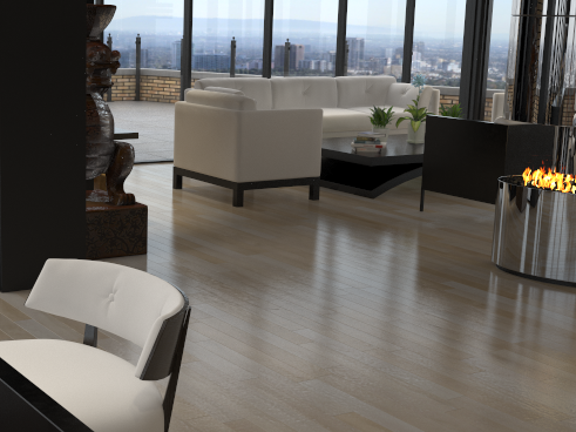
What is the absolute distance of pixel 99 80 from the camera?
19.9 feet

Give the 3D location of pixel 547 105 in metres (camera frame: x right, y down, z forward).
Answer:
(1.42, -0.61, 5.93)

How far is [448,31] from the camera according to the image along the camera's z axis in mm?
12481

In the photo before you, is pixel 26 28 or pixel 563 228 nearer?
pixel 26 28

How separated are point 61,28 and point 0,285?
1.38 m

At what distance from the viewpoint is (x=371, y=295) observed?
18.5 feet

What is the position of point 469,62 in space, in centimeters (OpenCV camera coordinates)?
(215, -183, 1272)

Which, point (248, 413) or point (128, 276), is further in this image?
point (248, 413)

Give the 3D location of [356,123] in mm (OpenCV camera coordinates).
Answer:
(676, -928, 10602)

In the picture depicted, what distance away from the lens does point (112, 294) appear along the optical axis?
10.4 ft

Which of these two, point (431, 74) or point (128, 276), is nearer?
point (128, 276)

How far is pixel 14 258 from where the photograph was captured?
17.5ft

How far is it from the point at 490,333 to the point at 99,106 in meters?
2.67

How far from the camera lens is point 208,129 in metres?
8.30

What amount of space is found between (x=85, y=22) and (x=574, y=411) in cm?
304

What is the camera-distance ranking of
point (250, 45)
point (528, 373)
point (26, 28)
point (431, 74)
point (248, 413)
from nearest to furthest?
point (248, 413) → point (528, 373) → point (26, 28) → point (250, 45) → point (431, 74)

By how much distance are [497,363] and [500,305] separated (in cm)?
98

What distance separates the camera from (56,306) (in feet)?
10.6

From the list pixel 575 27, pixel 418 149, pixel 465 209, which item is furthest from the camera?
pixel 418 149

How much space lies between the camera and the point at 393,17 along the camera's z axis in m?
11.9

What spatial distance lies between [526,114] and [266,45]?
531 centimetres

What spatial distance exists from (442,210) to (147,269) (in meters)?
3.08

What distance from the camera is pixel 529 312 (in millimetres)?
5433
